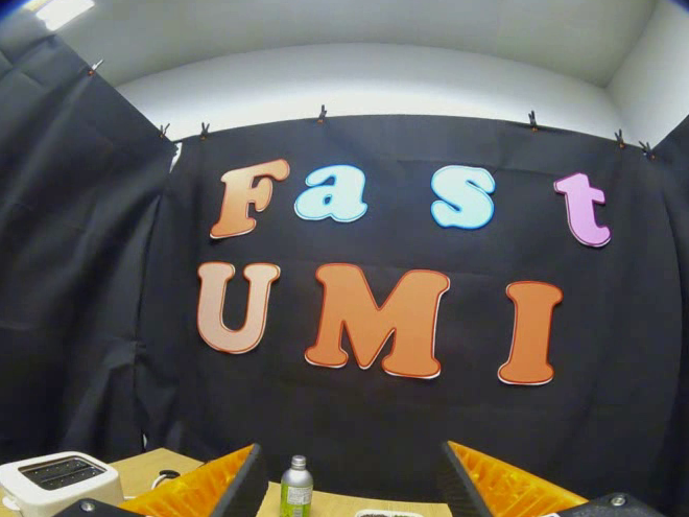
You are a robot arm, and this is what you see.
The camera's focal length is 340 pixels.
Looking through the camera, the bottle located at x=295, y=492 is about 497 millimeters away.
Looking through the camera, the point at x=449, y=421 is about 769 millimeters away.
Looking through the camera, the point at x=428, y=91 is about 1461 millimeters away.
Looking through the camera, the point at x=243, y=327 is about 1026 millimeters away.
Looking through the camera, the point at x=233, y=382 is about 978 millimeters away.
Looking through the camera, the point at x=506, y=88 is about 1411 millimeters away.
